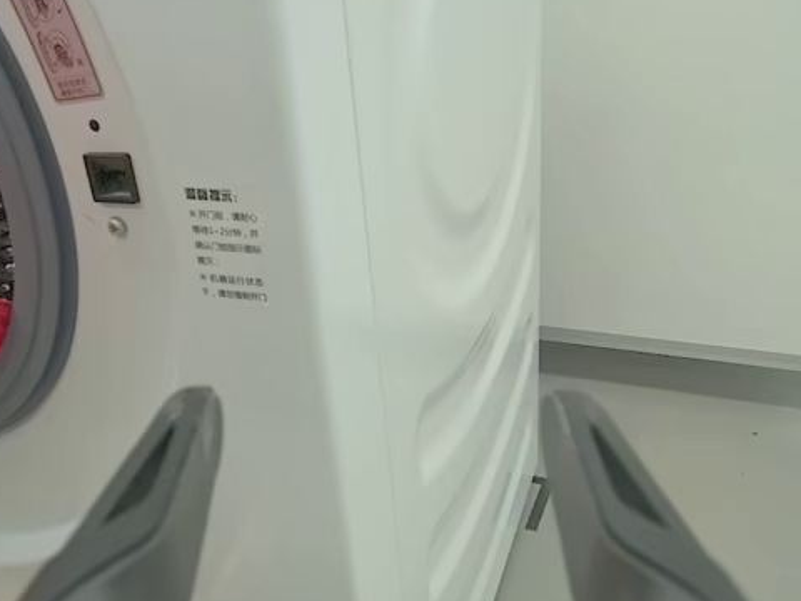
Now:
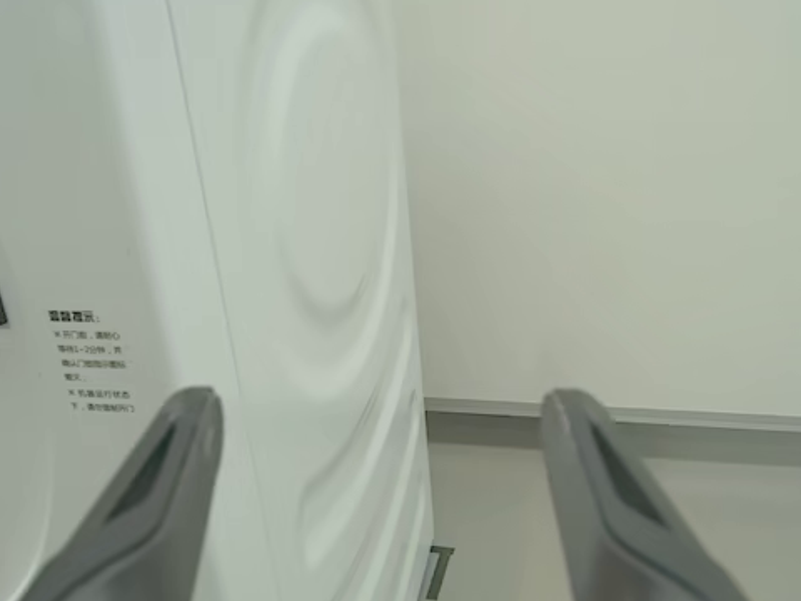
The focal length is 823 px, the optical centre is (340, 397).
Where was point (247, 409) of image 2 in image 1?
[377, 315]
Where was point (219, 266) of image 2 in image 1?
[360, 153]
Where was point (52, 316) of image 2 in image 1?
[188, 194]
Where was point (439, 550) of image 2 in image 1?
[541, 481]
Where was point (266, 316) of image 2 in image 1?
[400, 214]
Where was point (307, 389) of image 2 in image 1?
[433, 298]
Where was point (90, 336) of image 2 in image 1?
[227, 217]
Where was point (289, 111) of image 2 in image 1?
out of view
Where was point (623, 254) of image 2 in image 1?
[770, 182]
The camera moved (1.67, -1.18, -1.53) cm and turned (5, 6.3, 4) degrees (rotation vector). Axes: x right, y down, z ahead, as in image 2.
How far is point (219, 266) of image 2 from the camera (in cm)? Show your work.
In image 1: (360, 153)
Lens distortion: small
With the camera's turn undone = (360, 153) rotated by (-5, -6.3, -4) degrees = (256, 231)
Parallax in x = 256 - 219 = 37 px
Pixels from centre = 256 - 340 = -84 px
Depth = (focal length * move right - pixels from centre * move ahead) / parallax = (823 * 1.67 - (-84) * (-1.53)) / 37 = (1374.41 - 128.52) / 37 = 1245.89 / 37 = 33.7 cm
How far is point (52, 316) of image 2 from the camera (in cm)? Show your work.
In image 1: (188, 194)
Lens distortion: small
With the camera's turn undone = (188, 194) rotated by (-5, -6.3, -4) degrees = (84, 279)
Parallax in y = 279 - 316 = -37 px
Pixels from centre = 279 - 397 = -118 px
Depth = (focal length * move down - pixels from centre * move ahead) / parallax = (823 * (-1.18) - (-118) * (-1.53)) / (-37) = (-971.14 - 180.54) / (-37) = -1151.68 / (-37) = 31.1 cm
